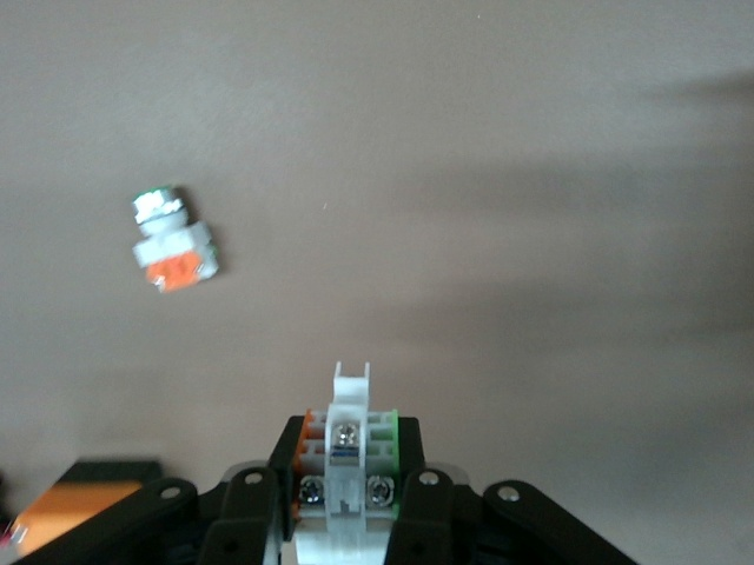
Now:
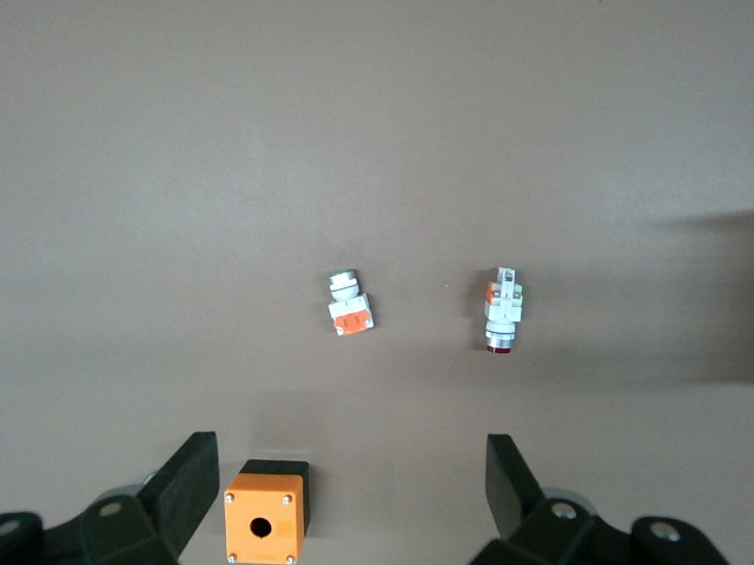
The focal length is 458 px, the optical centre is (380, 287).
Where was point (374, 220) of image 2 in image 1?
[200, 104]
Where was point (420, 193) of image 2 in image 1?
[269, 53]
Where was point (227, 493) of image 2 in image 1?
[22, 522]
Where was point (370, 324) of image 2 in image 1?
[208, 270]
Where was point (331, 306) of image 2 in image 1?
[140, 247]
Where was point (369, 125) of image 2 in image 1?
out of view
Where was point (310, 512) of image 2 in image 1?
hidden
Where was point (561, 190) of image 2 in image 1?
[499, 38]
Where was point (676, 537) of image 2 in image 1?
on the gripper
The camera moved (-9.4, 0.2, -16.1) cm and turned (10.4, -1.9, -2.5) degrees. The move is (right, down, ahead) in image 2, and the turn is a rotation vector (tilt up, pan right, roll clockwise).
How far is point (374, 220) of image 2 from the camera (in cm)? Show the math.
In image 1: (200, 104)
Lens distortion: small
Corrected for the turn = (200, 104) rotated by (-10.4, 1.9, 2.5) degrees = (232, 190)
Shift in x = 232 - 374 = -142 px
Pixels from centre = 232 - 380 = -148 px
Depth = (focal length * move right - pixels from centre * move ahead) / shift = (458 * (-9.4) - (-148) * (-16.1)) / (-142) = (-4305.2 - 2382.8) / (-142) = -6688 / (-142) = 47.1 cm
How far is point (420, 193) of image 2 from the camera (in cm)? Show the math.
In image 1: (269, 53)
Lens distortion: small
Corrected for the turn = (269, 53) rotated by (-10.4, 1.9, 2.5) degrees = (300, 147)
Shift in x = 300 - 420 = -120 px
Pixels from centre = 300 - 380 = -80 px
Depth = (focal length * move right - pixels from centre * move ahead) / shift = (458 * (-9.4) - (-80) * (-16.1)) / (-120) = (-4305.2 - 1288) / (-120) = -5593.2 / (-120) = 46.6 cm
